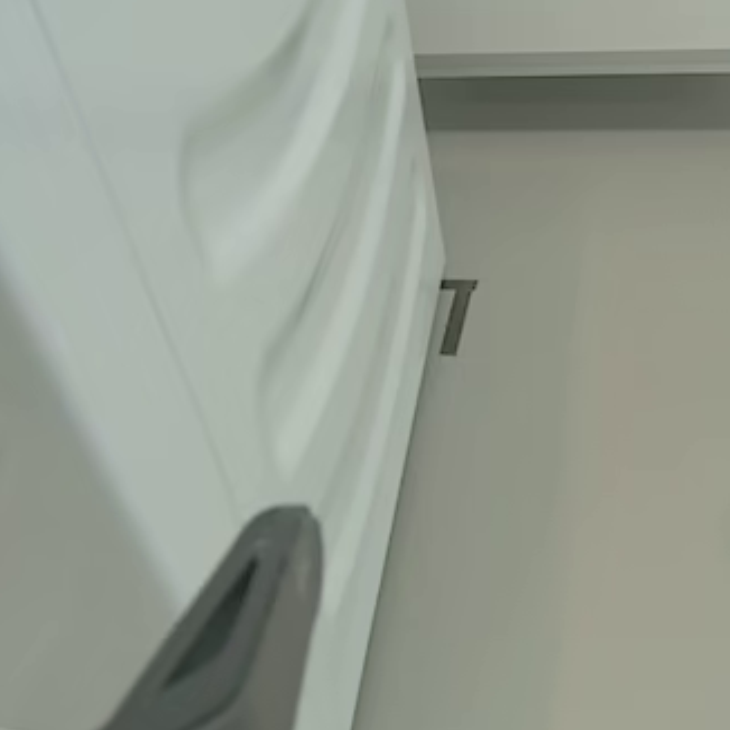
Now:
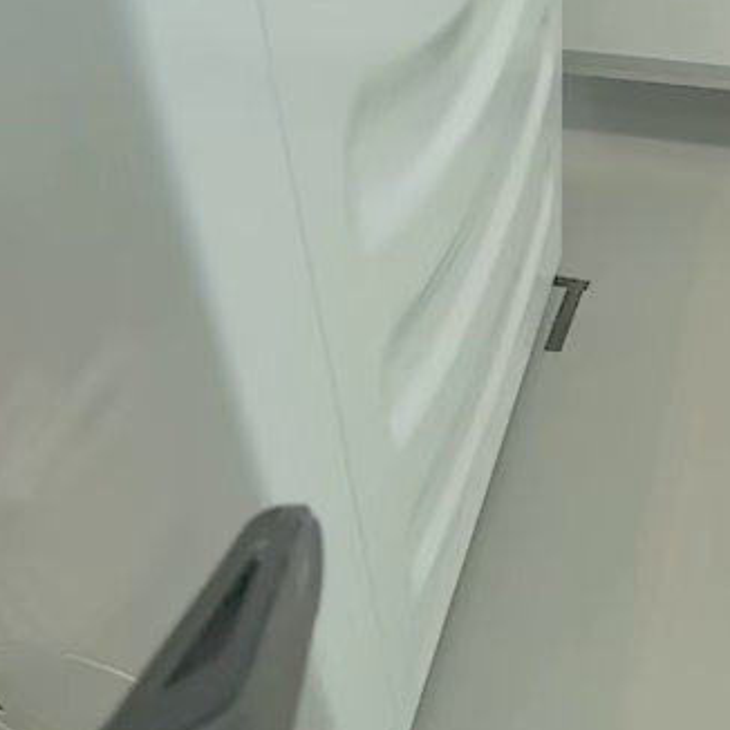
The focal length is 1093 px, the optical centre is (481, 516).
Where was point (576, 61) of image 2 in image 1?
[432, 65]
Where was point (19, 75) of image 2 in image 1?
out of view
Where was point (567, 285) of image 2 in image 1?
[455, 287]
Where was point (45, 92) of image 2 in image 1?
out of view
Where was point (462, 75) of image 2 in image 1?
[302, 97]
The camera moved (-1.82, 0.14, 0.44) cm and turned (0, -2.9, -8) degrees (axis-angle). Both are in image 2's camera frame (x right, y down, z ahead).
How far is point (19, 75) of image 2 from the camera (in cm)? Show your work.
Same point in image 1: out of view, so can't triangulate
Estimated depth ≈ 22.6 cm
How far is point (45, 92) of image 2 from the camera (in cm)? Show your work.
Same point in image 1: out of view, so can't triangulate
Estimated depth ≈ 22.8 cm
